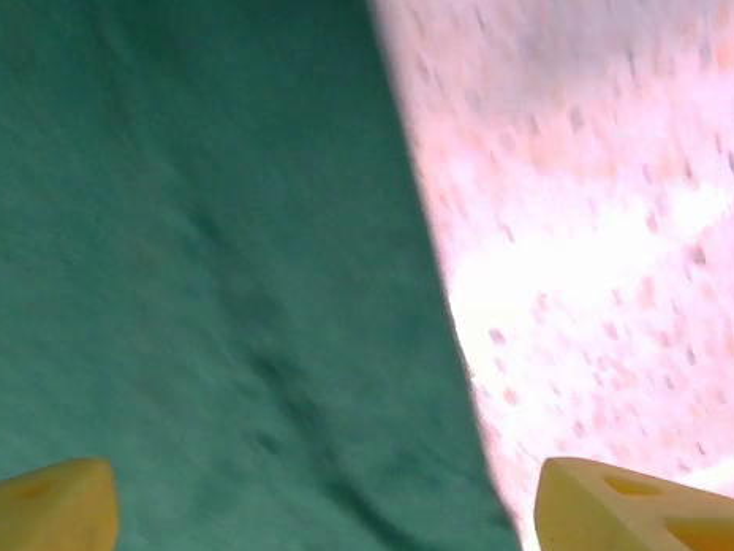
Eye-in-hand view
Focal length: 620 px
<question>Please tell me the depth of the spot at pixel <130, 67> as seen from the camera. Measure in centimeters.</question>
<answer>It's 14.4 cm away.</answer>
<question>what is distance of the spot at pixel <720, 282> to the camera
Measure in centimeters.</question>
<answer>Estimated at 15.1 cm.</answer>
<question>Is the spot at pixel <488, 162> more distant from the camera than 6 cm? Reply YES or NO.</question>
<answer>YES</answer>
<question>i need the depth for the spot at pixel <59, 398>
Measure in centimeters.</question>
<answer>It's roughly 20.5 cm from the lens.</answer>
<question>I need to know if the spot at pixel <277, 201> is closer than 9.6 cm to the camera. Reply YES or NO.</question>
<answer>NO</answer>
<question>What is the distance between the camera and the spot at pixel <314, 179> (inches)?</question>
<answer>About 5.9 in from the camera.</answer>
